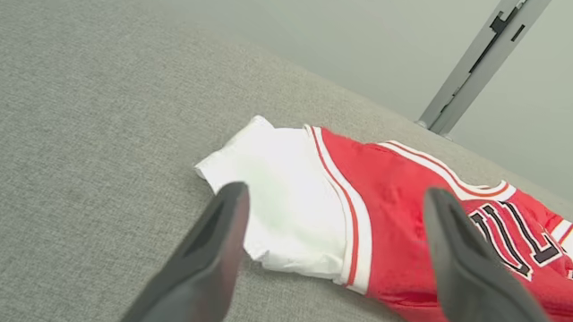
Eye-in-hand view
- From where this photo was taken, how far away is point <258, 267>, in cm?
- 25.4 centimeters.
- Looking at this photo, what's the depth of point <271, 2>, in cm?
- The camera is 84.8 centimeters from point <271, 2>.
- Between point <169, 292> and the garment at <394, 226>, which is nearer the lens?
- That would be point <169, 292>.
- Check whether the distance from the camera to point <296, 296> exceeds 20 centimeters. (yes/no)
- Yes
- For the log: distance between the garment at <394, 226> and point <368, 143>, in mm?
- About 157 millimeters apart.
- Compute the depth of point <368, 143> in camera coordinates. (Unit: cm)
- Depth: 41.9 centimeters.
